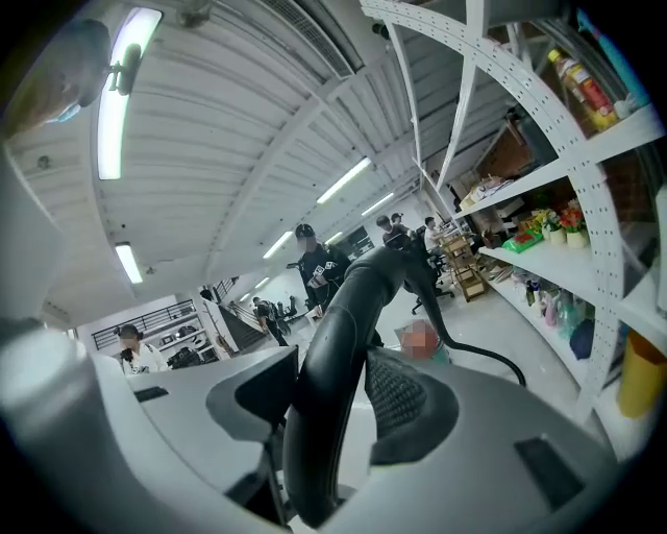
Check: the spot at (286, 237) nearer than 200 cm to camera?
no
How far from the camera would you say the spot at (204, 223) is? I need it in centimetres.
approximately 216.7 cm
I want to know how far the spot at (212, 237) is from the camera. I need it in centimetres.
approximately 259.2 cm
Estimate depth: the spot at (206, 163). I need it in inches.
approximately 52.1 in
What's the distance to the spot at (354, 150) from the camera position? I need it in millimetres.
approximately 2412 mm
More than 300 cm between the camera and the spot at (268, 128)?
no
